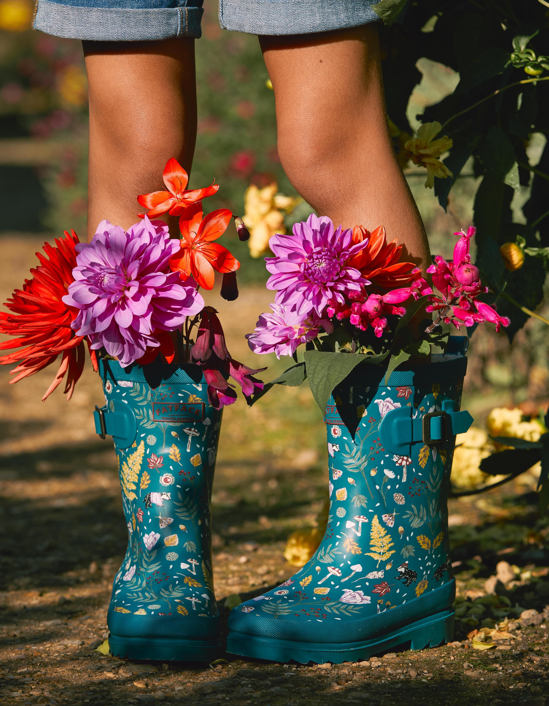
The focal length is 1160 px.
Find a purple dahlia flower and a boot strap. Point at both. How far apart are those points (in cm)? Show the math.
Purple dahlia flower: pixel (129, 289), depth ≈ 105.6 cm
Boot strap: pixel (421, 428), depth ≈ 108.7 cm
Difference across the image ≈ 29.8 cm
Depth difference = 108.7 - 105.6 = 3.1 cm
Total distance = √(difference across the image² + depth difference²) = √(29.8² + 3.1²) = 30.0 cm
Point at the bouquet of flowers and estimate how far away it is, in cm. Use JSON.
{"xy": [360, 303], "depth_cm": 104.8}
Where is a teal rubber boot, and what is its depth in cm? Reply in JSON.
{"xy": [374, 528], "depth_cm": 109.0}
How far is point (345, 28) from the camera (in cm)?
105.1
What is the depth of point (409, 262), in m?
1.088
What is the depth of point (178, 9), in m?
1.083
